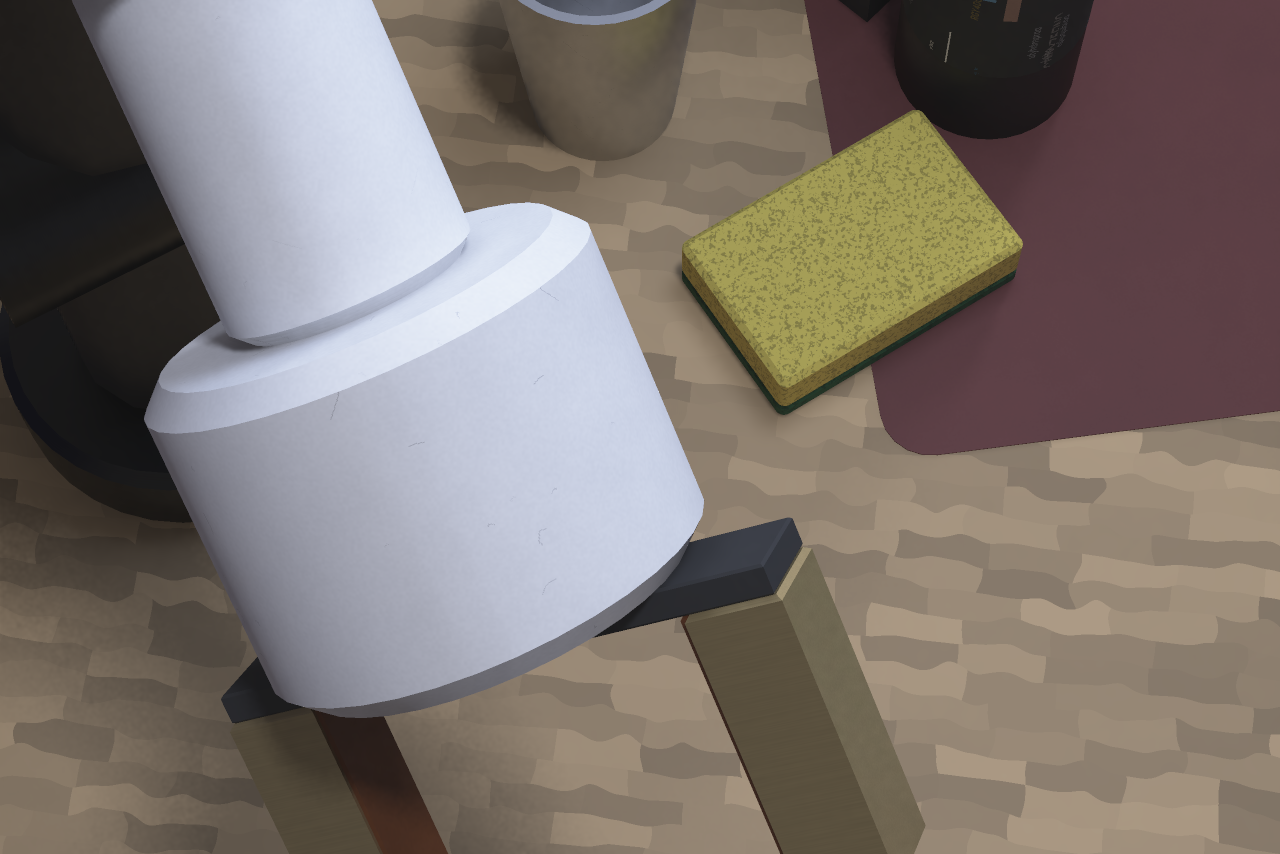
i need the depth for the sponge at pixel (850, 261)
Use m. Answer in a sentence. Its depth is about 0.879 meters.
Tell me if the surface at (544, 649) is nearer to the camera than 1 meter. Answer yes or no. yes
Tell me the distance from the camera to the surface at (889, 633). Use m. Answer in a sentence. I'd say 0.857 meters.
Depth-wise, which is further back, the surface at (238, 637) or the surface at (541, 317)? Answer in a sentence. My answer is the surface at (238, 637).
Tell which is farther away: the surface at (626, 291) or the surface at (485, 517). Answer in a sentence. That would be the surface at (626, 291).
